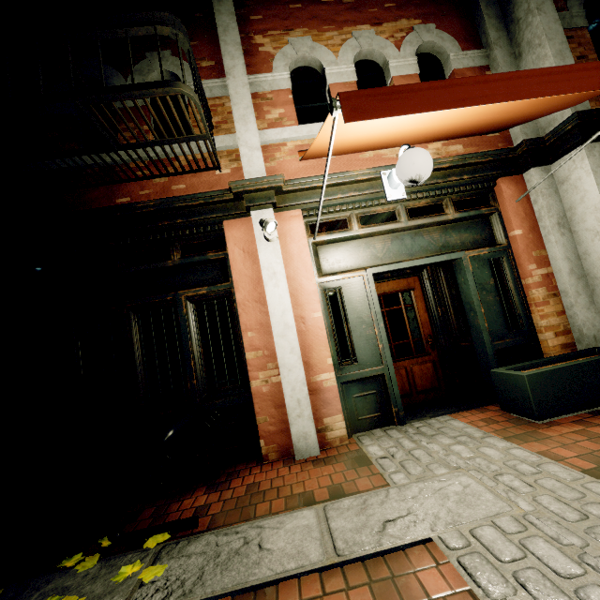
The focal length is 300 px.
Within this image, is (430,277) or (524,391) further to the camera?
(430,277)

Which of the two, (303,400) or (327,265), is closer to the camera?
(303,400)

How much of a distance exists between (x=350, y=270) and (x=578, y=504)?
3062 mm

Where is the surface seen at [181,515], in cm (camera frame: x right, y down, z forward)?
(-109, 198, 275)

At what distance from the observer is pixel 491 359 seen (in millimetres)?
4074

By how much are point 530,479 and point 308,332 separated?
2460 millimetres

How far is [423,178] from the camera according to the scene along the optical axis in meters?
2.56

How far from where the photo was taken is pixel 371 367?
400 cm

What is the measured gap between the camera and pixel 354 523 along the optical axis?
2.11 m

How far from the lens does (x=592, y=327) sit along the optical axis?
3.96m

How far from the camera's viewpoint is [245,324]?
3820 mm

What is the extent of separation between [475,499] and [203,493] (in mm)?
2524

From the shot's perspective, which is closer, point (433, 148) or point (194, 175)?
point (194, 175)

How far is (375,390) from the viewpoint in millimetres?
3998

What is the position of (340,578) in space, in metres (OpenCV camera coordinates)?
(0.23, 1.58, 1.70)

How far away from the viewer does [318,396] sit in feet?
12.3

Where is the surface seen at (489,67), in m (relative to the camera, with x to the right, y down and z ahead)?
(2.93, -3.59, 4.63)

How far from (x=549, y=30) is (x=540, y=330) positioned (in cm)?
406

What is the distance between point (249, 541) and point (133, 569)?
80 centimetres

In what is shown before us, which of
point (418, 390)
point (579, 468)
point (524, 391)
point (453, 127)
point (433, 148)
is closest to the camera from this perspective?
point (579, 468)

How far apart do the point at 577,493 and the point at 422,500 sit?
3.19 ft

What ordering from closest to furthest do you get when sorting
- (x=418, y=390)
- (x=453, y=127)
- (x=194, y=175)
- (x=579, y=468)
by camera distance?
1. (x=579, y=468)
2. (x=453, y=127)
3. (x=194, y=175)
4. (x=418, y=390)

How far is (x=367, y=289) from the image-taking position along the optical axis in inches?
163
